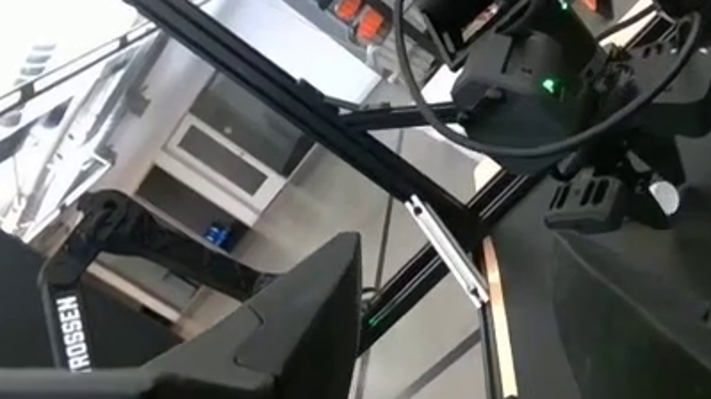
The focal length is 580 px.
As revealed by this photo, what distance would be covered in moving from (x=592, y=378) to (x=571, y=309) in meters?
0.011

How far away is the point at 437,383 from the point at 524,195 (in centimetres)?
169.4

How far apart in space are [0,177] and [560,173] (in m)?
5.176

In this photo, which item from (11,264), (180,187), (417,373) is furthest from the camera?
(180,187)

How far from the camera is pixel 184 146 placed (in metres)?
5.047

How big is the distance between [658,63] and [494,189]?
14.22 inches

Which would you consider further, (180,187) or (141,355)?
(180,187)

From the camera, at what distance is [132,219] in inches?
28.28

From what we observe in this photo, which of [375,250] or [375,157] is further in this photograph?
[375,250]

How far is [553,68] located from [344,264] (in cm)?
27.1

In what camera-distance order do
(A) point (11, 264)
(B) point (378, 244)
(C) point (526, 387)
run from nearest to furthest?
(C) point (526, 387)
(A) point (11, 264)
(B) point (378, 244)

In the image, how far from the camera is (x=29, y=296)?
2109 millimetres

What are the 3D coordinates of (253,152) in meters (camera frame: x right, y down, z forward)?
(-0.873, -0.420, 5.086)

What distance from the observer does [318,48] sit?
15.555ft

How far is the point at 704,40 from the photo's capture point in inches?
21.20

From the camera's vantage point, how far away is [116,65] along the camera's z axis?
4.804 m

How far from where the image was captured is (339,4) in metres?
2.602

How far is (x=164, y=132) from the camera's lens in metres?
5.000

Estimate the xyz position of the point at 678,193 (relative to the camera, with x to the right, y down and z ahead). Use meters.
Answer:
(0.263, -0.005, 0.451)

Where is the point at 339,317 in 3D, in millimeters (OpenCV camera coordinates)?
(-2, 17, 84)

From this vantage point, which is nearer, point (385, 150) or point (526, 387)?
point (526, 387)

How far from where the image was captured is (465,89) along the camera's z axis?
0.329 metres

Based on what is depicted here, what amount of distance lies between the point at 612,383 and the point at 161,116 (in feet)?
17.086
